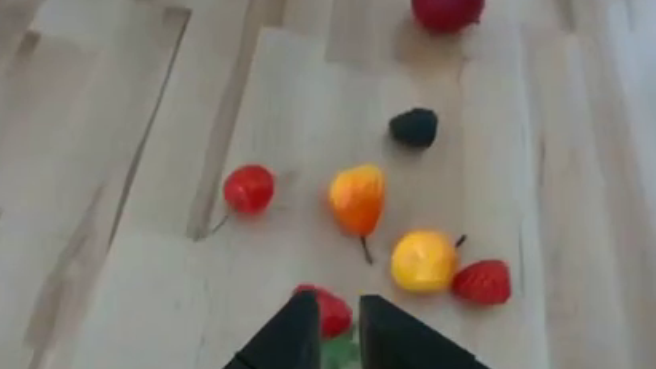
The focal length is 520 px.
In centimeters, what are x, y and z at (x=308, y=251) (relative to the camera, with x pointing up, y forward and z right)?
(-3.4, 25.9, -1.0)

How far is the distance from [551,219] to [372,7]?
0.18 metres

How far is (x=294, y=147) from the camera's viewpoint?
11.39 inches

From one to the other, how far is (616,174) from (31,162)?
13.15 inches

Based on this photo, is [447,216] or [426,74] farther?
[426,74]

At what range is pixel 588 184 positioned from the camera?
0.32 metres

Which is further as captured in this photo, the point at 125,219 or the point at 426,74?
the point at 426,74

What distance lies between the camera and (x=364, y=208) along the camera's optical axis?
0.833ft

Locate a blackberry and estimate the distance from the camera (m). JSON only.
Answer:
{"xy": [412, 126], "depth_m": 0.293}

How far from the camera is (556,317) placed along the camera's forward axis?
0.27 meters

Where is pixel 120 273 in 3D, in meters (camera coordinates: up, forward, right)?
(-0.042, 0.232, -0.097)

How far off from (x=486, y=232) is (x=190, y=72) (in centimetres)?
19.0

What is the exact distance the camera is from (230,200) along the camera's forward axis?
254 millimetres

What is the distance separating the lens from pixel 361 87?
0.32 meters

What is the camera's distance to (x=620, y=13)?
0.41 meters

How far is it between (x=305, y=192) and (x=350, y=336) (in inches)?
3.28

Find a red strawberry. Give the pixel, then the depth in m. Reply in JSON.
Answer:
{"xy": [334, 315], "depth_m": 0.218}

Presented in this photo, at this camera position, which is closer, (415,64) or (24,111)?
(24,111)

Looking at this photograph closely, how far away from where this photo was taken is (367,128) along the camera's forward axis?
307 mm
